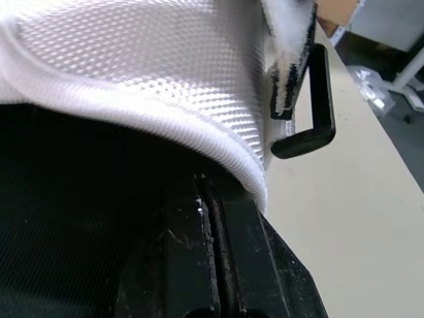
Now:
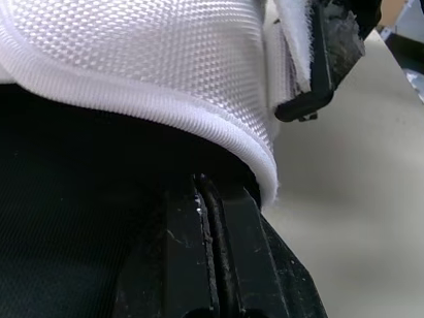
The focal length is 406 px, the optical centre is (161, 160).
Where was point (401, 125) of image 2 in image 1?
[349, 120]
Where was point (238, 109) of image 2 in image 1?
moved
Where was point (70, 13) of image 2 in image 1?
moved
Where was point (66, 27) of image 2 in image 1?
moved
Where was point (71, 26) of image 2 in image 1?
moved
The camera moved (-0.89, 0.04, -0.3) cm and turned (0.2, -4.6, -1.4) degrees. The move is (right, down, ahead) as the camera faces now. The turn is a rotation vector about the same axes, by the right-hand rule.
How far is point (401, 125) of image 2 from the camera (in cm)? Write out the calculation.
Match in image 1: (349, 120)
Lens distortion: too large to triangulate
Estimated depth ≈ 25.2 cm
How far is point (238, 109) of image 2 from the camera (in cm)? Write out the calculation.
Match in image 1: it moved, so can't triangulate
Estimated depth ≈ 8.9 cm
